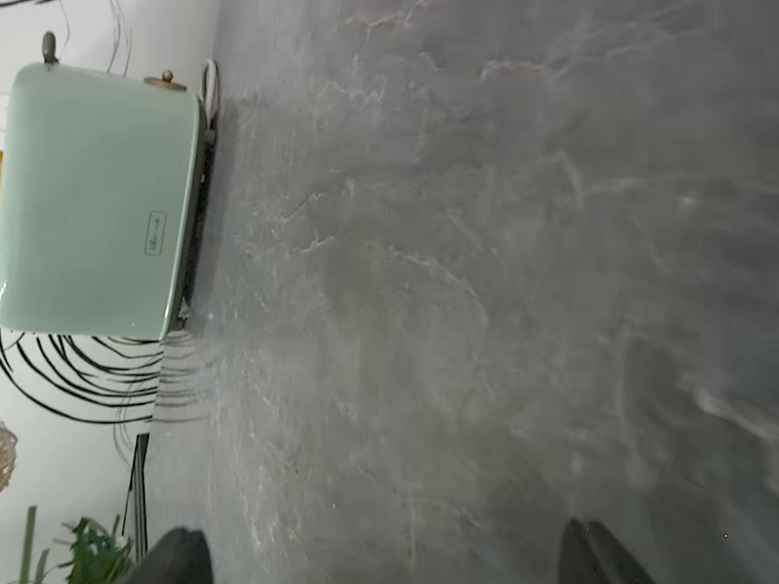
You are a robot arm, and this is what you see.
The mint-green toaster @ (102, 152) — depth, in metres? approximately 0.490 metres
